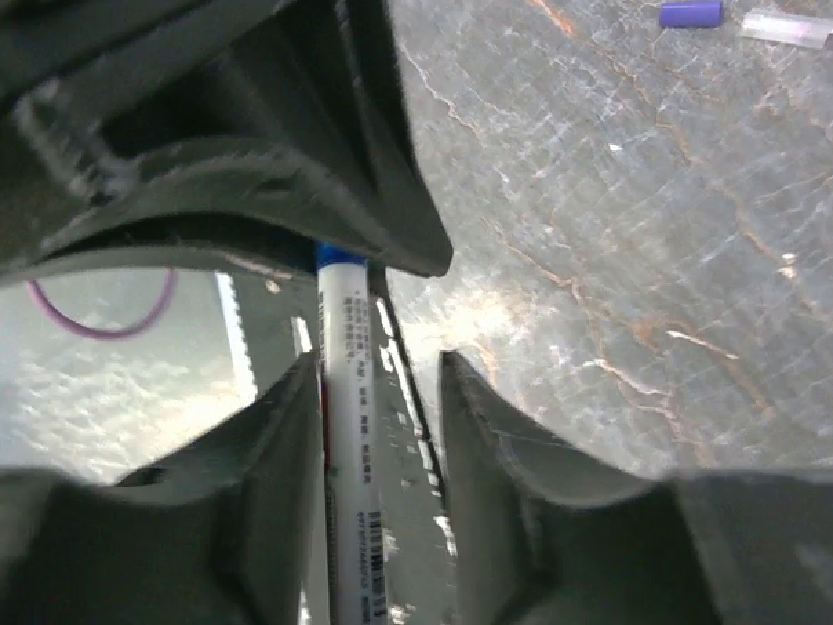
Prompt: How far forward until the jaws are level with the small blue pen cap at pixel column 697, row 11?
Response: 244 mm ahead.

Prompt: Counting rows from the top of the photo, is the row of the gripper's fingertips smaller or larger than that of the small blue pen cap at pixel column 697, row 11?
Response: The row number is larger for the gripper's fingertips.

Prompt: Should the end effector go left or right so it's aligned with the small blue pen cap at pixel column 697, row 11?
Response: Hmm, right.

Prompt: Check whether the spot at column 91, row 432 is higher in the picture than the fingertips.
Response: No.

